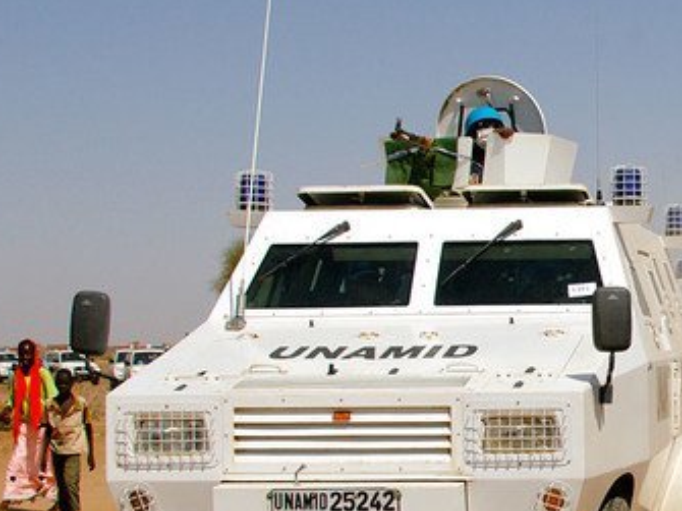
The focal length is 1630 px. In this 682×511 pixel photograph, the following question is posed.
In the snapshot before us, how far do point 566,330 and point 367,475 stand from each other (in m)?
1.78

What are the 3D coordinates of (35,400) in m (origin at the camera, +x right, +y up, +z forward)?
(-3.07, -1.48, 17.46)

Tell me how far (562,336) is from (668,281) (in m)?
4.19

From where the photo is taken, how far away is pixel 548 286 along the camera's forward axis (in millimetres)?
9607

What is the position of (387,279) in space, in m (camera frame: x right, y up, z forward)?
(0.29, -0.15, 9.91)

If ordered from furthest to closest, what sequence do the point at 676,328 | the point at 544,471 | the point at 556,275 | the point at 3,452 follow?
1. the point at 3,452
2. the point at 676,328
3. the point at 556,275
4. the point at 544,471

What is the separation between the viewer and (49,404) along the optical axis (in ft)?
54.8

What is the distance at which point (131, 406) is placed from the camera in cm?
809

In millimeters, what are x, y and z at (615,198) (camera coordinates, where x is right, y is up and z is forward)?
(1868, 390, 11034)

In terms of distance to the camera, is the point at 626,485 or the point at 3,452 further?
the point at 3,452

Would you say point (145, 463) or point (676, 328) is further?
point (676, 328)

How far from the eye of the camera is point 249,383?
321 inches

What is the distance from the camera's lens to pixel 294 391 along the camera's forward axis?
7966 millimetres

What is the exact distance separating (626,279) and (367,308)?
1547mm

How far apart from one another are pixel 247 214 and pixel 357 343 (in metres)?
2.17

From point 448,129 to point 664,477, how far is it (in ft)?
12.6

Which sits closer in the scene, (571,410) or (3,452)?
(571,410)

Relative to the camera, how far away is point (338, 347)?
8.81m

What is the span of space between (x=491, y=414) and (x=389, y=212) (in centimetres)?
280

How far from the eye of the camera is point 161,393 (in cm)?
812

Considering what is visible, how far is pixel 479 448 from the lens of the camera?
25.0 feet

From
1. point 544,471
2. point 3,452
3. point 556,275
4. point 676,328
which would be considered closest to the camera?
point 544,471

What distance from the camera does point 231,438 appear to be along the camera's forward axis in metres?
7.99
